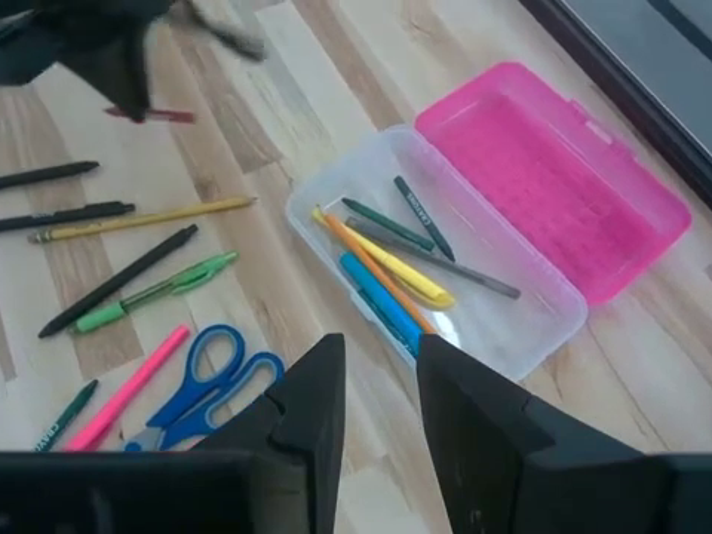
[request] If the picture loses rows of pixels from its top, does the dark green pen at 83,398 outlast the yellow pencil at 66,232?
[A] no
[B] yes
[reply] B
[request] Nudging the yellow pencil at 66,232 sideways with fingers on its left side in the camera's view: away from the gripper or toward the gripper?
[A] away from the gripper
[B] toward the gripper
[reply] B
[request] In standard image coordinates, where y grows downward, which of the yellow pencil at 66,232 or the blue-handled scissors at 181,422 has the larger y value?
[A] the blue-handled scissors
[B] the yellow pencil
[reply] A
